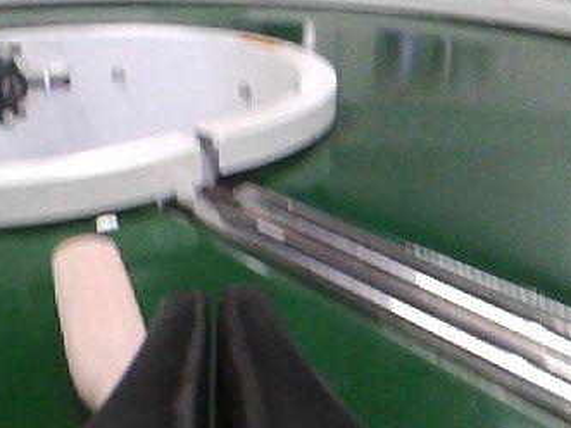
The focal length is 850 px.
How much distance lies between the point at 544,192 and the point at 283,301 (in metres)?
0.286

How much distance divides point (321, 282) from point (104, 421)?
0.488m

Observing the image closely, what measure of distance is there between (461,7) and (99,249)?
1.115 m

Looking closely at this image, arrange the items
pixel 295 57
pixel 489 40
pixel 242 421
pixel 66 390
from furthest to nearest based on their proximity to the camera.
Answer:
pixel 489 40 → pixel 295 57 → pixel 66 390 → pixel 242 421

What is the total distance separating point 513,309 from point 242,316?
46.1 cm

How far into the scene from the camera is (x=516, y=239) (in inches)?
25.16

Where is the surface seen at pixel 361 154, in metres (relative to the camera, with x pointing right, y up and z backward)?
(0.071, 0.056, -0.803)

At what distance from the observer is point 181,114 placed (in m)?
1.123

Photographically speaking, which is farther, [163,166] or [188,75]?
[188,75]

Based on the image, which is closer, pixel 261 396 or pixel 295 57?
pixel 261 396

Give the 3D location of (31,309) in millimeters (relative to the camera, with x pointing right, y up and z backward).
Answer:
(-156, -59, -524)

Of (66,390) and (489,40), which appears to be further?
(489,40)

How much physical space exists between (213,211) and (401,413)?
0.890ft

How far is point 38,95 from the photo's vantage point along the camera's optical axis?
112.2 cm

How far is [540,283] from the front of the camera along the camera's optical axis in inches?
22.66

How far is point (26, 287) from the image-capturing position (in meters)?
0.548

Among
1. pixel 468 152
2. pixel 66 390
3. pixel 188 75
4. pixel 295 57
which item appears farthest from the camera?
pixel 188 75

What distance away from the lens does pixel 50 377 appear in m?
0.459

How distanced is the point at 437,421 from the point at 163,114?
0.771 metres

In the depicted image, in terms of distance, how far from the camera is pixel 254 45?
41.79 inches

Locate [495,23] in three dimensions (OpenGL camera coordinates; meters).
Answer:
(0.340, 0.311, -1.403)

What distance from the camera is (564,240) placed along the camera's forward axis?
0.637 metres

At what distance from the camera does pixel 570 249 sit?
2.050 feet
